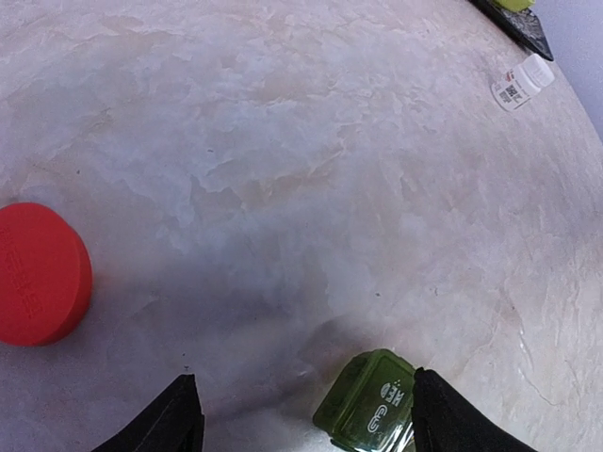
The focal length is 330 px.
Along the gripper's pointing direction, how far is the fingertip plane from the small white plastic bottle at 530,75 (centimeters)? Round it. Moving straight along its axis, the tool tip reaches the level of the small white plastic bottle at 530,75 after 19 cm.
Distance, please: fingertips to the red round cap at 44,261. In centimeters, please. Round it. Distance from the claw tips to the red round cap at 44,261 is estimated at 10 cm.
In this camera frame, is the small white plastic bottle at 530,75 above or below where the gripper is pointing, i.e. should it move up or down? For pointing at the small white plastic bottle at 530,75, the required shift in the wrist image is up.
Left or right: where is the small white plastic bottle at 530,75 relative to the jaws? Measured against the claw, the small white plastic bottle at 530,75 lies right.
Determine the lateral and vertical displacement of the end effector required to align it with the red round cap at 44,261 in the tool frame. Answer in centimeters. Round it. To center the red round cap at 44,261 on the tool axis, the gripper moves 9 cm to the left and 4 cm up.
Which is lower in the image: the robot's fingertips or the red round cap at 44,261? In the image, the robot's fingertips appear lower than the red round cap at 44,261.
